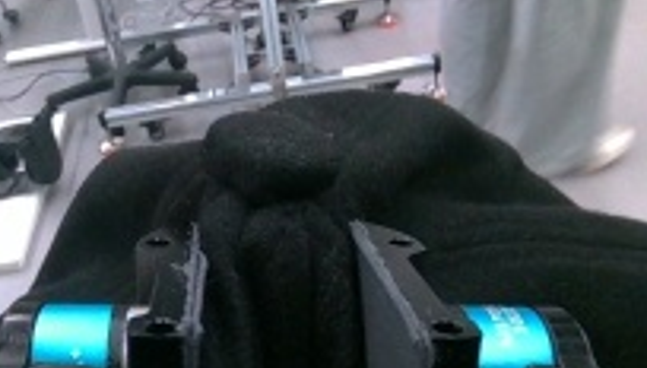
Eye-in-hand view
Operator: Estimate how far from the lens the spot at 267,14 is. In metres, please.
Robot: 1.949m
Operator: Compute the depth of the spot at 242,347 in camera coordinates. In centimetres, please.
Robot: 9.0cm
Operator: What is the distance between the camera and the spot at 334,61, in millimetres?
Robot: 2210mm
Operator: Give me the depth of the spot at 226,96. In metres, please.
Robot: 1.937m
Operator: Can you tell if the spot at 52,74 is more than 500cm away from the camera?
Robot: no
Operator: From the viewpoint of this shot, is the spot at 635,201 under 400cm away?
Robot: yes
